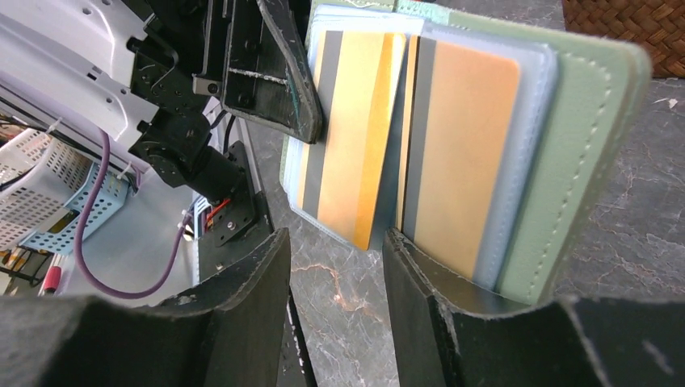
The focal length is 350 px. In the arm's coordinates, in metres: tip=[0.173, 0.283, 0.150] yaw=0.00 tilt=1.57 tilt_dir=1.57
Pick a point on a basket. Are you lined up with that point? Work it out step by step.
Basket: at (645, 22)
Where the gripper would land if lowered straight down: (343, 239)
Offset right in the image ≈ 0.183 m
Offset up in the image ≈ 0.152 m
Image right, in the arm's axes = (cos(yaw), sin(yaw)) = (cos(0.00), sin(0.00)) = (1.000, 0.000)
Image up, in the arm's axes = (-sin(yaw), cos(yaw)) = (0.000, 1.000)
Move = offset right · image right + offset up · image up = 0.183 · (1.000, 0.000) + 0.152 · (0.000, 1.000) = (0.183, 0.152) m
Goal = tip + move = (0.173, 0.283) + (0.183, 0.152) = (0.356, 0.435) m
Distance to move = √(0.183² + 0.152²) = 0.238 m
Lined up (within 0.02 m)? 0.238 ≥ 0.02, so no
